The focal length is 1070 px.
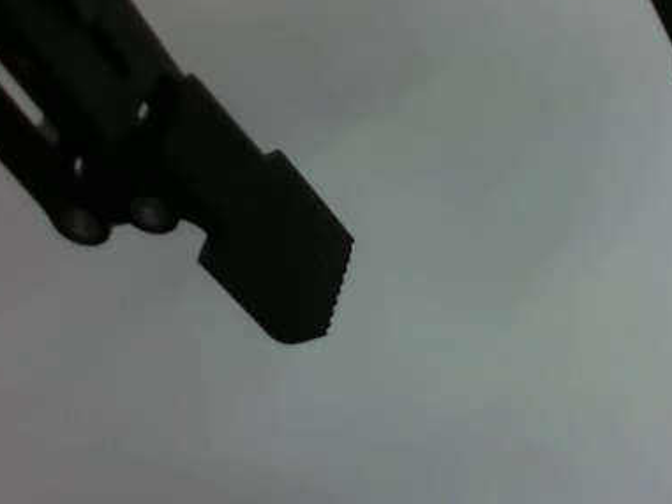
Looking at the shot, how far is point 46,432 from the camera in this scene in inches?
8.10

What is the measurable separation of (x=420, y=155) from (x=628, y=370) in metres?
0.05

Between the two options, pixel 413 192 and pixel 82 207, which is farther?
pixel 413 192

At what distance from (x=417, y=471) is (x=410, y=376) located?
17 mm

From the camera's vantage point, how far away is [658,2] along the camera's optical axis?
91 mm

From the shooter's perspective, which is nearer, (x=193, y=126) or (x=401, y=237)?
(x=193, y=126)

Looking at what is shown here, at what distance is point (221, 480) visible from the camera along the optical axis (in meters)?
0.20

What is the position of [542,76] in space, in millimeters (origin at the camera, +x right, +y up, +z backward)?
(38, 32, -197)

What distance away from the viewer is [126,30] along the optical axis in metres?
0.12

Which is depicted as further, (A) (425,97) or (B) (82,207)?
(A) (425,97)

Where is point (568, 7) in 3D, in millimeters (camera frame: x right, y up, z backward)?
(42, 44, -197)

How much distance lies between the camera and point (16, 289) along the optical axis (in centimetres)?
21.0

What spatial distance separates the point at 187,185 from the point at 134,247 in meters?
0.09

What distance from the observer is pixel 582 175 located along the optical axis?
19.4cm

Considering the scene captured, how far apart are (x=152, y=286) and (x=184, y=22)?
5.1 cm

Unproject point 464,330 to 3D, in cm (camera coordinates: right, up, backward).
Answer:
(2.3, -1.4, -19.4)

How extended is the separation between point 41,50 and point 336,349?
0.10 m

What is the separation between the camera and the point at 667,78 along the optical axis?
0.633 ft

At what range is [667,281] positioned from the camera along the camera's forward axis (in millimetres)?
189

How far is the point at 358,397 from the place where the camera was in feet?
0.64
